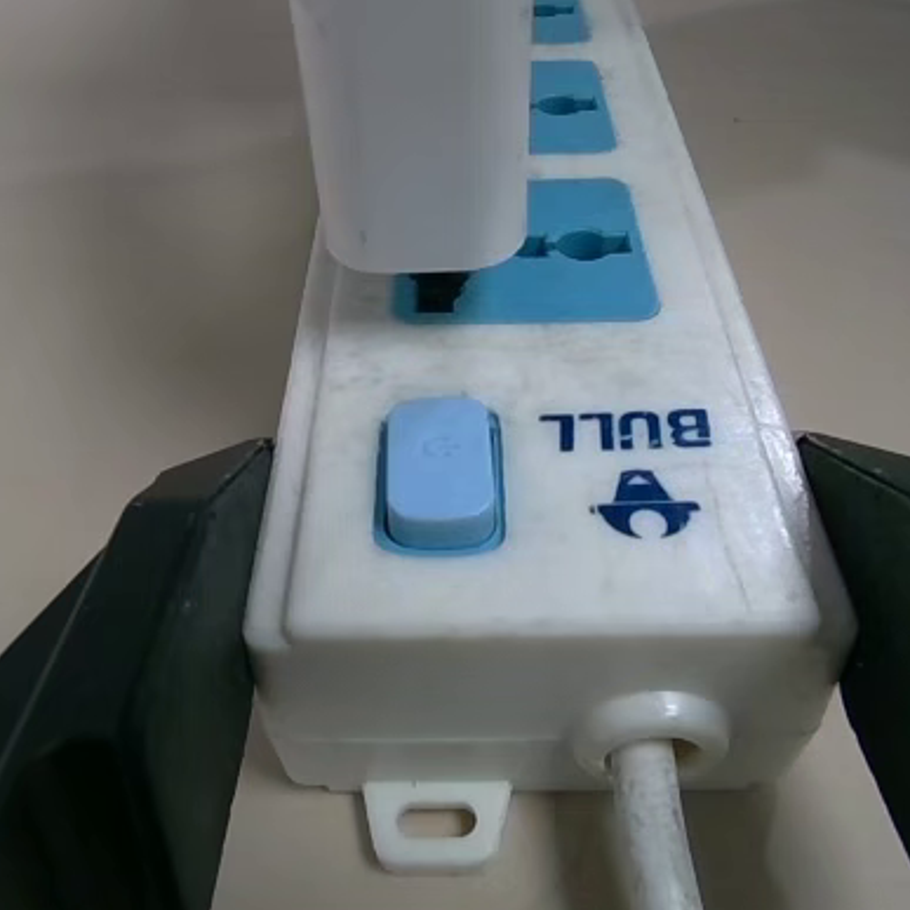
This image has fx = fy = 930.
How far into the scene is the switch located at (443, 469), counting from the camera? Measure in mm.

about 91 mm

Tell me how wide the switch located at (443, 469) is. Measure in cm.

about 1.2 cm

